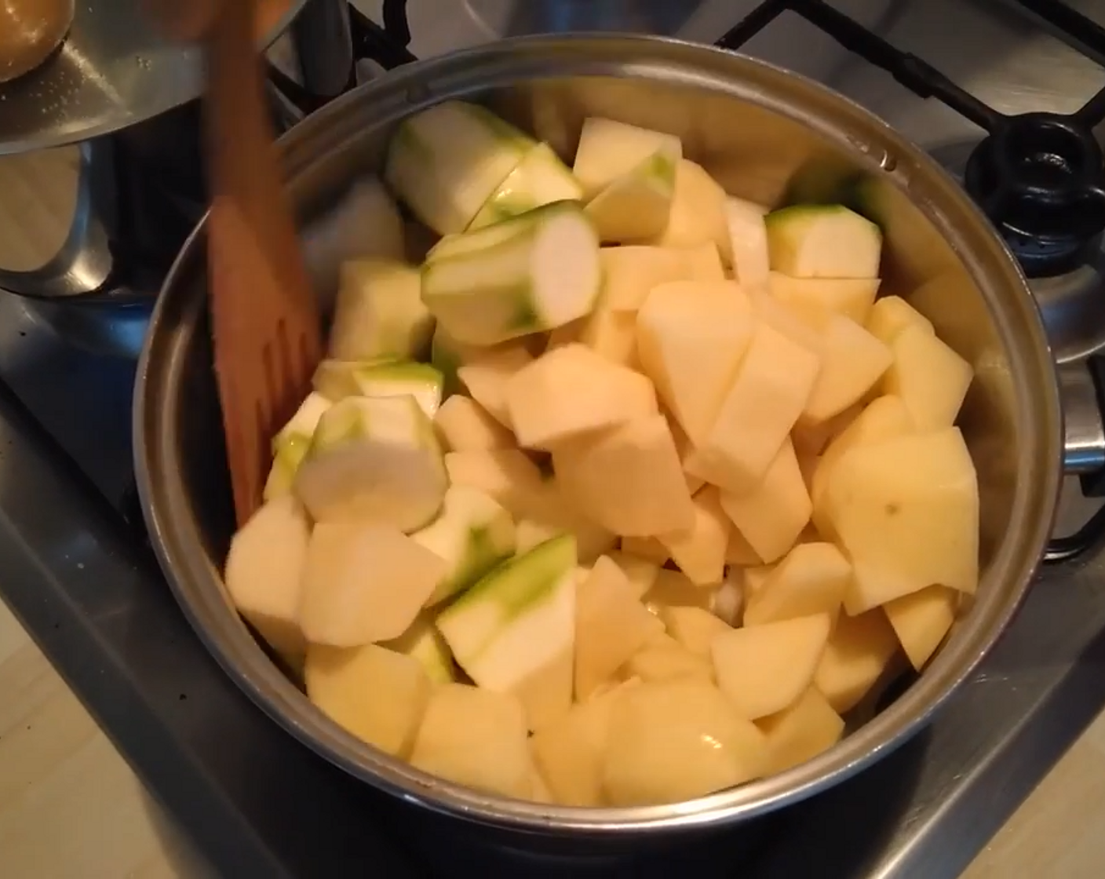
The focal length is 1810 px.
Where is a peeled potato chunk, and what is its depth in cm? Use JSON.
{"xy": [905, 516], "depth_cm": 46.4}
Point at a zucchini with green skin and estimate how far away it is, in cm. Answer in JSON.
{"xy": [515, 276], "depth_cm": 47.3}
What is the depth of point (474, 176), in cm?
50.8
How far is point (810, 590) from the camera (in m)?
0.47
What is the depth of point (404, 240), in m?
0.53
